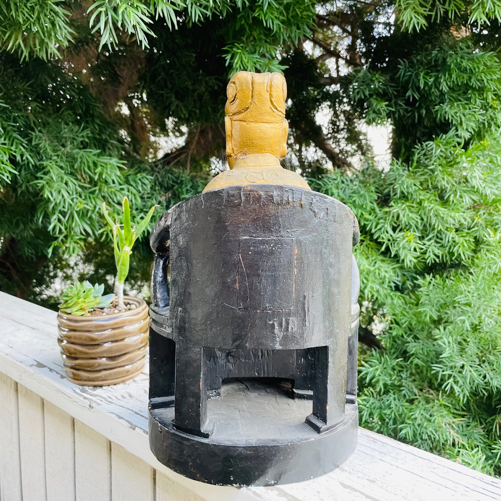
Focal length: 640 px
What distance separates the gold painted carving from the camera? I need it in millimeters. No need to be exact. Answer: 589 millimeters
how long is the wooden carved statue @ (254, 315) actually, not in the image
I need it in millimeters. No need to be exact. Answer: 317 millimeters
how wide would u say the brown glazed pot @ (104, 346) is
I need it in millimeters. No need to be exact. Answer: 96 millimeters
Looking at the wooden carved statue @ (254, 315), how wide is it? I need it in millimeters. No need to be exact. Answer: 158 millimeters
What is the maximum extent of the black lacquered base @ (254, 439)? I need it in millimeters. No need to be exact. Answer: 160 millimeters
